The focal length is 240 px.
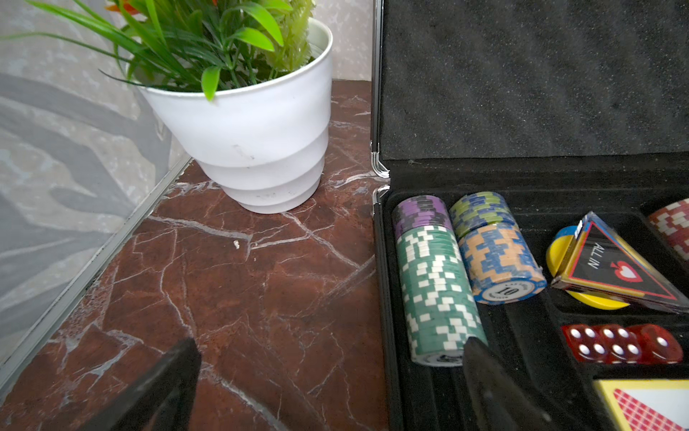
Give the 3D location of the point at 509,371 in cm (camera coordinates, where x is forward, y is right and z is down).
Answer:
(6.8, 4.7, 4.1)

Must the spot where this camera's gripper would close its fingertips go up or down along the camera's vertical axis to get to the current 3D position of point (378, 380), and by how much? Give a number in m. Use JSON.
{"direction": "down", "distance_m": 0.043}

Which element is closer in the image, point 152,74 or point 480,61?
point 152,74

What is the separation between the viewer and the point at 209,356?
0.512 feet

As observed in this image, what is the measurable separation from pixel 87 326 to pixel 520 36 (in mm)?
351

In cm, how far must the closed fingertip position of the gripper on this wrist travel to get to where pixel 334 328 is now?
7.2

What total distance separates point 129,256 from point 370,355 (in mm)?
207

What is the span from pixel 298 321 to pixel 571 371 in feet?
0.513

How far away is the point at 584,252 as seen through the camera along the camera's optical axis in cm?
16.1

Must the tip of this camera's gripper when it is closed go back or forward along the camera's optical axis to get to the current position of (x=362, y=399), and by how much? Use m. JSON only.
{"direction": "forward", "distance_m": 0.045}

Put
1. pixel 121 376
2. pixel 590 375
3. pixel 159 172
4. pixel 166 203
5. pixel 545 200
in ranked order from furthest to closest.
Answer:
pixel 159 172 → pixel 166 203 → pixel 545 200 → pixel 121 376 → pixel 590 375

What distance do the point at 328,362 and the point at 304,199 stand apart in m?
0.125

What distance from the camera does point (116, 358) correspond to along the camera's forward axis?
0.157 m

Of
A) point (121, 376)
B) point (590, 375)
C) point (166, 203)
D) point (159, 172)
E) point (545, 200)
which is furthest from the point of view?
point (159, 172)

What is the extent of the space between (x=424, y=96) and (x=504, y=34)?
59 millimetres

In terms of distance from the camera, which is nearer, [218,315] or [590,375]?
[590,375]

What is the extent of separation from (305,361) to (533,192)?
0.193 metres

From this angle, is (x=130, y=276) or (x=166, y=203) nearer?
(x=130, y=276)

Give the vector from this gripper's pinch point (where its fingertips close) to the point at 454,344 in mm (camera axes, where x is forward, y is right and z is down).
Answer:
(17, 52, 6)

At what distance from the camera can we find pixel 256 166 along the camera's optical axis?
0.161 m

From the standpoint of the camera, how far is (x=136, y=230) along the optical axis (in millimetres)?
216

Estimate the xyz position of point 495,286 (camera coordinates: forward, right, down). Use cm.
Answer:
(14.0, 8.8, 3.9)

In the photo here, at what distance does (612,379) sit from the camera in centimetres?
12.1

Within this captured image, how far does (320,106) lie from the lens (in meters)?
0.162

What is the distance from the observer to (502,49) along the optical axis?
0.538 feet

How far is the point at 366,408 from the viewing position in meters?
0.138

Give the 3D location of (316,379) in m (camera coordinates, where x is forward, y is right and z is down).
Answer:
(0.147, -0.016, 0.094)
